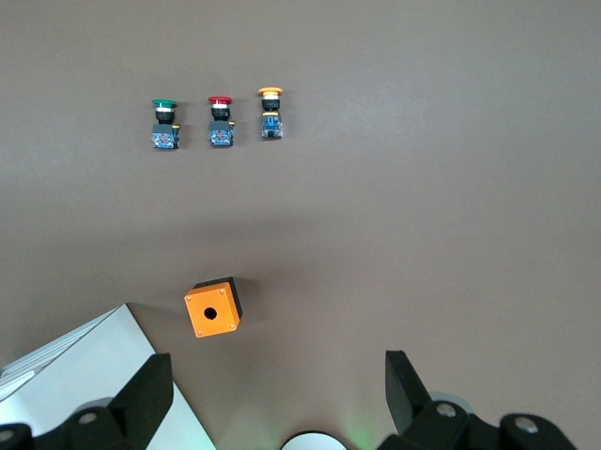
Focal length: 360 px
How far does point (477, 349) sit from point (253, 362)? A rough figure will do. Answer in a sentence. In the real scene, point (253, 362) and point (477, 349) are separated by 43 centimetres, point to point.
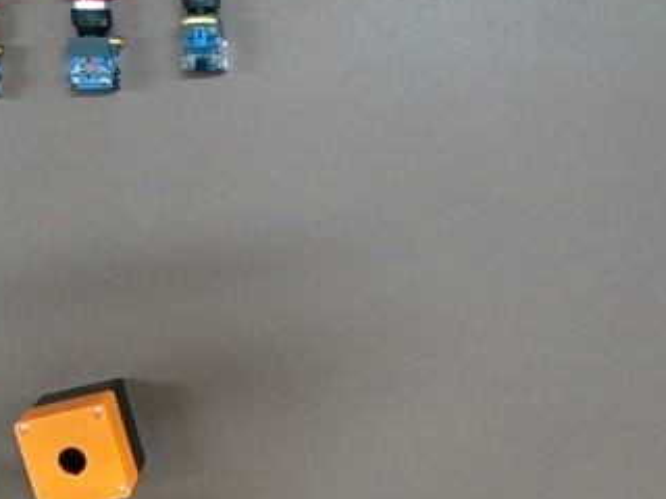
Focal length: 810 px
How far does point (346, 489) sit from point (373, 314)? A rough figure will do. Answer in a sentence. In the real scene, point (373, 314) and point (346, 489) are separated by 15 centimetres, point to point.
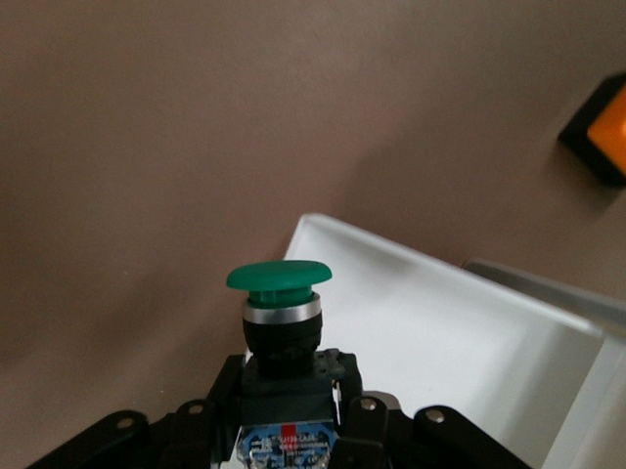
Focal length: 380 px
How far does point (590, 345) sit from point (548, 175)? A rough figure will do. Answer in a sentence. In the real scene, point (548, 175) and point (590, 345) are separated by 17 centimetres, point to point.
